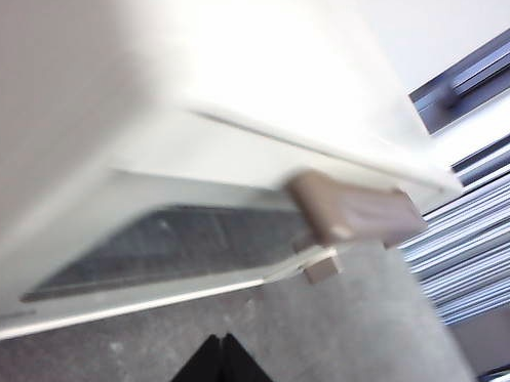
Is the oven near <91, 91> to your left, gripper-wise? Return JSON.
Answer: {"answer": true}
